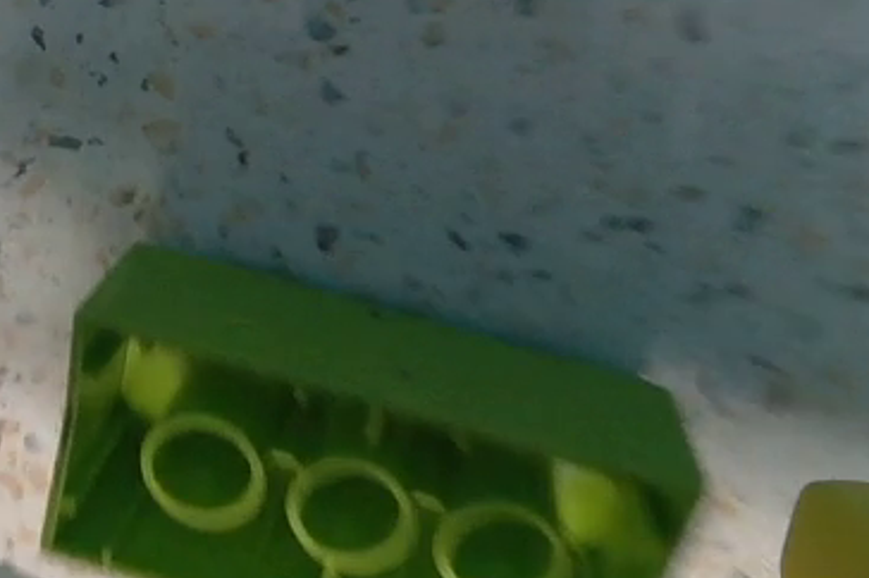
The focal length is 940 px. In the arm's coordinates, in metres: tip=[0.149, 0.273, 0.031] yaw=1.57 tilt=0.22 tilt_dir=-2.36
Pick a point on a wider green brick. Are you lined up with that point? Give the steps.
Wider green brick: pixel (395, 483)
Where the gripper would land: (326, 506)
Gap right in the image ~ 0.007 m
Gap up in the image ~ 0.004 m
Image right, in the arm's axes = (cos(yaw), sin(yaw)) = (cos(1.57), sin(1.57)) = (0.001, 1.000)
Image up, in the arm's axes = (-sin(yaw), cos(yaw)) = (-1.000, 0.001)
Move = gap right * image right + gap up * image up = 0.007 * (0.001, 1.000) + 0.004 * (-1.000, 0.001) = (-0.004, 0.007) m
New position = tip + move = (0.149, 0.273) + (-0.004, 0.007) = (0.145, 0.280) m
Distance to move = sqrt((-0.004)**2 + 0.007**2) = 0.008 m
Lined up (within 0.02 m)? 0.008 < 0.02, so yes
